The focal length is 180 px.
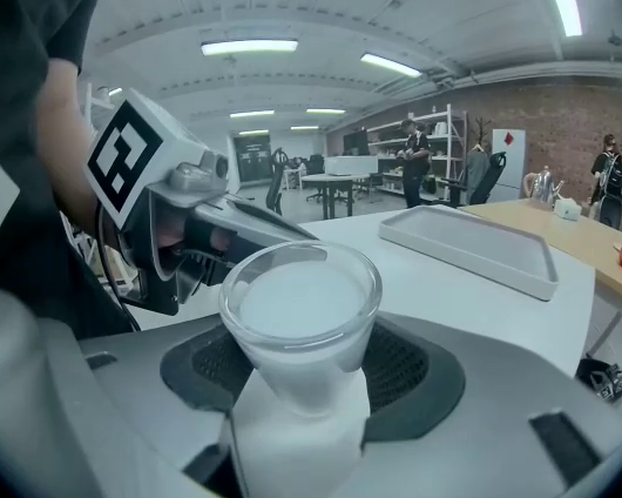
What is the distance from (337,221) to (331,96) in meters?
5.210

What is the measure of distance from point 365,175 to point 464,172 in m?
2.241

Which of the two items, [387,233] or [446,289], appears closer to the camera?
[446,289]

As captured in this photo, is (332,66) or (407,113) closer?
(332,66)

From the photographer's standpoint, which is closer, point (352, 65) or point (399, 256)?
point (399, 256)

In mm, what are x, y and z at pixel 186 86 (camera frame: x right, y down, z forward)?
(-2516, -3115, 2169)

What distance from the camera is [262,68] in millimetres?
2231

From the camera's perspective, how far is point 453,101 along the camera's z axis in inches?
89.07

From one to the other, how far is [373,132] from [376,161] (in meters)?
3.157

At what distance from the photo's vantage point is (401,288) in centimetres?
25.9

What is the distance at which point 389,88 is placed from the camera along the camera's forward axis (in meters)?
2.892

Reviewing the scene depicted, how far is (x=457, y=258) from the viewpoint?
271 mm

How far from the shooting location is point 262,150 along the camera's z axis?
5.731 metres

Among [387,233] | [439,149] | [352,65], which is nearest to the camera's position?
[387,233]

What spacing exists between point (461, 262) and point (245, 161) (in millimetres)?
7081

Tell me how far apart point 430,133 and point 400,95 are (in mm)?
1243

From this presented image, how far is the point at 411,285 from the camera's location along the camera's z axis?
26.0cm

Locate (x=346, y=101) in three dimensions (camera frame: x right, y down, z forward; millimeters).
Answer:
(1101, -4365, 4174)

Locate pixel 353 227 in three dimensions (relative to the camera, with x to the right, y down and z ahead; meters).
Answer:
(0.122, -0.060, 0.494)

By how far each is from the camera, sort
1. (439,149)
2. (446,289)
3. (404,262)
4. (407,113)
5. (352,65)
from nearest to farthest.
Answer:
(446,289), (404,262), (352,65), (439,149), (407,113)

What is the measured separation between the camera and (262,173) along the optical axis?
6.211 m

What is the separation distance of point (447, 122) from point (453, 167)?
89.8cm

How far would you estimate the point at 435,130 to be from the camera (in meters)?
2.555
